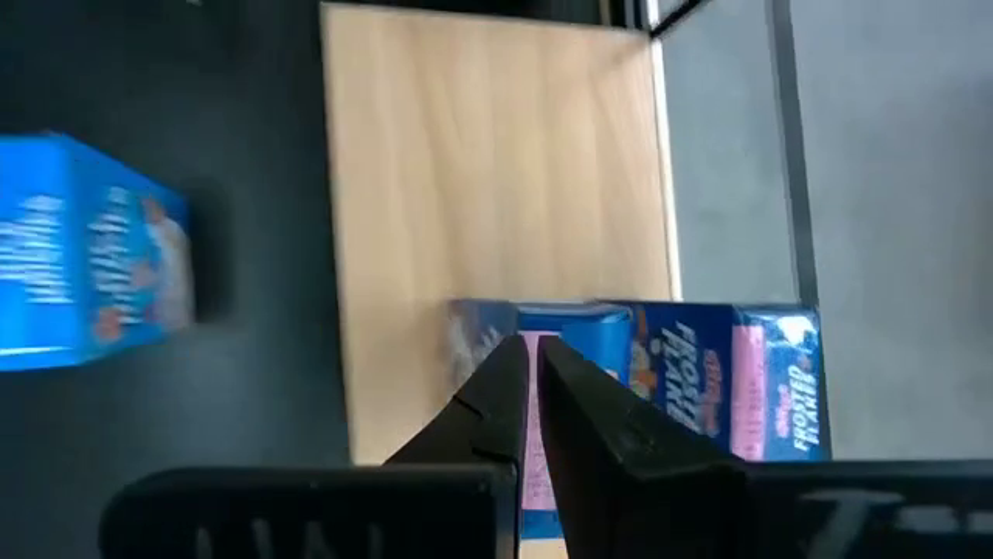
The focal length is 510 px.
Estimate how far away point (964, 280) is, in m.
1.725
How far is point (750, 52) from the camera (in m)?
1.471
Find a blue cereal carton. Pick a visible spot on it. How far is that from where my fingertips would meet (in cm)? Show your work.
Where the fingertips would meet: pixel (544, 366), depth ≈ 10.9 cm
Blue cereal carton: pixel (95, 224), depth ≈ 17.7 cm
Ahead = object depth - fingertip depth = 17.7 - 10.9 = 6.8 cm
Right of the fingertips ≈ -15.2 cm
Down from the fingertips ≈ -3.8 cm
Total distance = √(ahead² + right² + down²) = √(6.8² + (-15.2)² + (-3.8)²) = 17.1 cm
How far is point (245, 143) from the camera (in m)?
0.288
